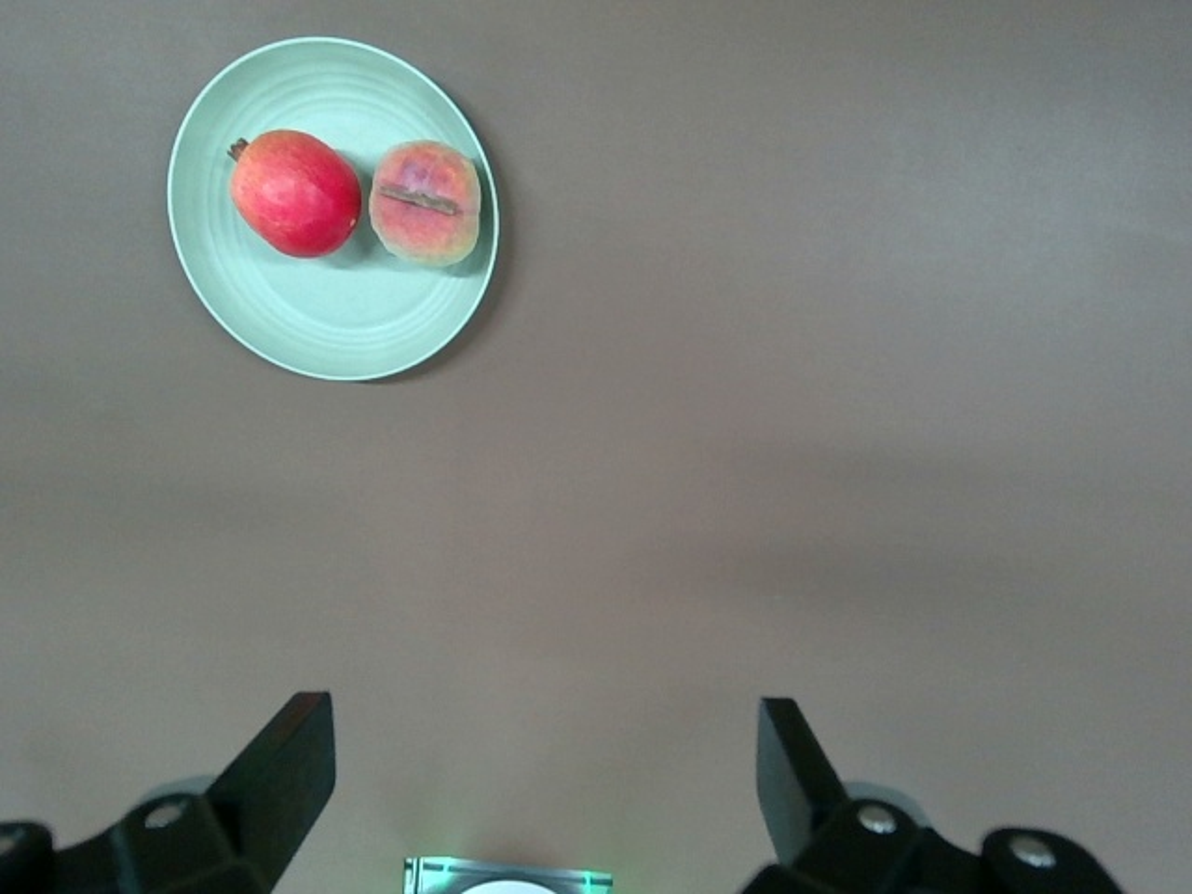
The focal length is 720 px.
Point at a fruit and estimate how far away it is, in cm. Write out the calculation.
Location: (295, 190)
Endpoints: (231, 193), (360, 193)
Apparent span = 360 - 231 = 129 px
True span ≈ 7.8 cm
Distance from the camera = focal length · true span / apparent span = 720 · 7.8 / 129 = 43.5 cm
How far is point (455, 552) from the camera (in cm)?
58.7
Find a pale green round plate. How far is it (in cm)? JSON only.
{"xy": [354, 315], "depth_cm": 53.3}
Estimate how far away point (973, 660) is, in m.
0.618
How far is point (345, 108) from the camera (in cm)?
49.6
